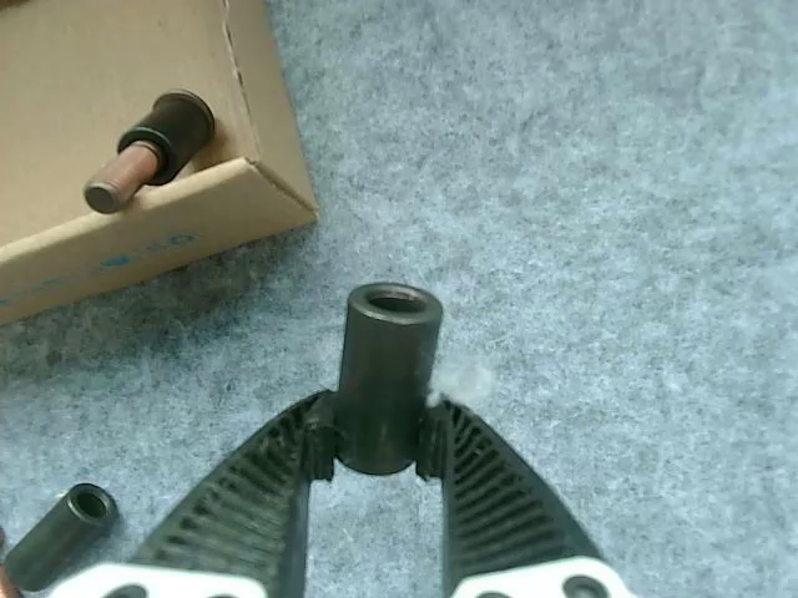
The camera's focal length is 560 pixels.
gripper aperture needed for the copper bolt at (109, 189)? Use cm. Approx. 1cm.
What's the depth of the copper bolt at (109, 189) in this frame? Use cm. Approx. 14cm.
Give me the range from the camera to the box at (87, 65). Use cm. Approx. 22cm.
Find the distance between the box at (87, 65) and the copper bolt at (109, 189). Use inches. Approx. 4in.
